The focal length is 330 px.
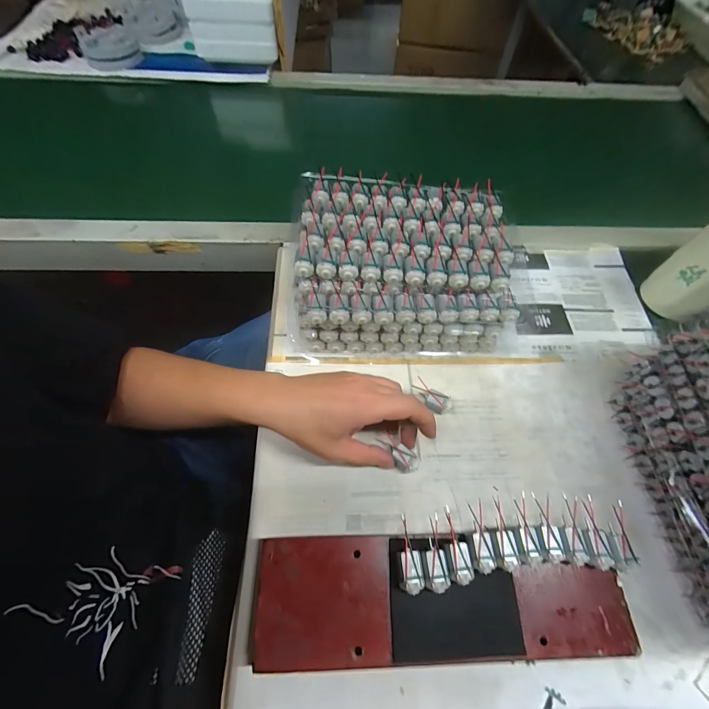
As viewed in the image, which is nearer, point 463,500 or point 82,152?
point 463,500

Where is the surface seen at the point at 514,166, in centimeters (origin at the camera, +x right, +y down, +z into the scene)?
(37.7, -44.3, 78.3)

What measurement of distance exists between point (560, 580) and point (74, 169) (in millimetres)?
1183

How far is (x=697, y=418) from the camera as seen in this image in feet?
0.946

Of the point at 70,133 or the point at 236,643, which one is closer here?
the point at 236,643

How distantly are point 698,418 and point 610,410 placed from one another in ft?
0.271

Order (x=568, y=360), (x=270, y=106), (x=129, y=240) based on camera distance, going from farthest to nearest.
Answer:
1. (x=270, y=106)
2. (x=129, y=240)
3. (x=568, y=360)

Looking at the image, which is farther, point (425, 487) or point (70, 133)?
point (70, 133)

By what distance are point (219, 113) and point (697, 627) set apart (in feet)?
3.420

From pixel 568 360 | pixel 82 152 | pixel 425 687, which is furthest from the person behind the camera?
pixel 82 152

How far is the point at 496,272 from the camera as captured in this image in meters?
0.341

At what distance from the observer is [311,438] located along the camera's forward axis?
0.283m

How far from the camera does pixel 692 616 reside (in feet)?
0.940

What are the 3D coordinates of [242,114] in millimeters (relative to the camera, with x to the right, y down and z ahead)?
(-243, -521, 721)

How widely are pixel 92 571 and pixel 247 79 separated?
824mm

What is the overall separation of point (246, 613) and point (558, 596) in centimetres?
25.1

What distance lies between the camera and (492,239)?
0.370m

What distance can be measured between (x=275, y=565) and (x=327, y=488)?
0.076 meters

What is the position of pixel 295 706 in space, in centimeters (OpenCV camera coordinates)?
(-4.4, 25.8, 24.4)

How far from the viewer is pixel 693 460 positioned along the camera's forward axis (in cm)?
28.8

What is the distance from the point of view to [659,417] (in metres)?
0.318

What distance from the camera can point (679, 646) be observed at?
277 millimetres

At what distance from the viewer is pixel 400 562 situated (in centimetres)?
25.8
